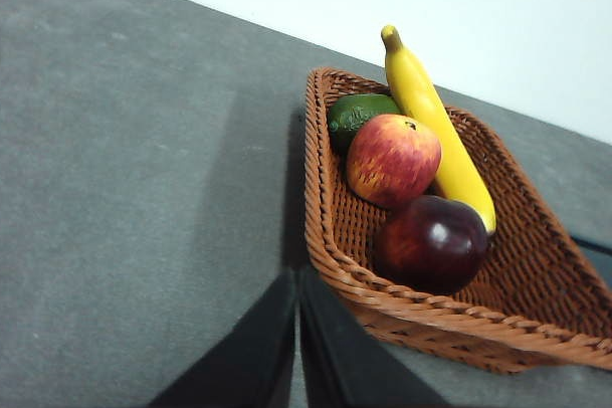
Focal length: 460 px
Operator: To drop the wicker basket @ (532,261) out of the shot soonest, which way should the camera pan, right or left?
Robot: Left.
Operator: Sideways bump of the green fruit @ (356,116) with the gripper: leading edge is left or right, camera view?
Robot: Right.
